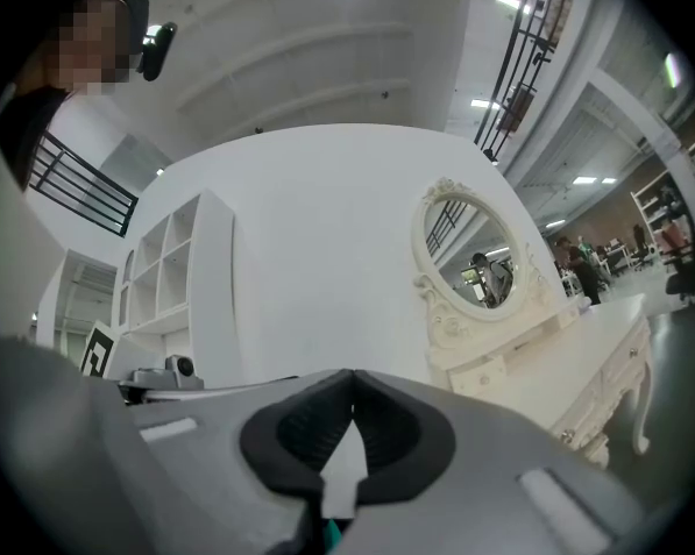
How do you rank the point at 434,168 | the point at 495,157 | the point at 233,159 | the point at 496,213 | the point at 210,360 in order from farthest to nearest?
the point at 495,157 → the point at 233,159 → the point at 434,168 → the point at 496,213 → the point at 210,360

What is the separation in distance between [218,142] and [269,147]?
3062 millimetres

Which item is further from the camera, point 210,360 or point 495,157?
point 495,157

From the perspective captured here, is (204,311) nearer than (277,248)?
Yes

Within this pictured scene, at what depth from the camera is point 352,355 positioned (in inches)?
25.80

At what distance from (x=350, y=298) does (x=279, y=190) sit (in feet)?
2.626

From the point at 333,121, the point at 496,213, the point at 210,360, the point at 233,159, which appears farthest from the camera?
the point at 333,121

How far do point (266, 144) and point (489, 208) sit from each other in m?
1.667

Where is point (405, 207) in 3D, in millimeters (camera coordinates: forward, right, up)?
(823, 289, 353)

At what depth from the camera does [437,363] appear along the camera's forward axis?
0.489 meters

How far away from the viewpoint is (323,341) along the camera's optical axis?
2.260 feet

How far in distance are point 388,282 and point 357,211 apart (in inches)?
15.54

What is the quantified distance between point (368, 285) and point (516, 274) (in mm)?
703

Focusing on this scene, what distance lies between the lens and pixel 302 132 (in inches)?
46.71

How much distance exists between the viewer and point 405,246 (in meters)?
0.763

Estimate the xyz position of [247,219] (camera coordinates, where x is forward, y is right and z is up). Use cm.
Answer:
(95.7, -60.1, 35.2)

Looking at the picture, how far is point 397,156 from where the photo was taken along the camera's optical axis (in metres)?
0.947

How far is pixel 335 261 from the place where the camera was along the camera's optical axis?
2.585ft

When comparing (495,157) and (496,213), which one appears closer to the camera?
(496,213)

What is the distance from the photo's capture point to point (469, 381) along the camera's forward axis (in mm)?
373

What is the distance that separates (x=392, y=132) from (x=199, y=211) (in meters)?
1.318

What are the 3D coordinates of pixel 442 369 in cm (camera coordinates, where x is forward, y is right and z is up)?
(45.5, 29.0, -28.0)

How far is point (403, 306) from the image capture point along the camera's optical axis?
685 mm
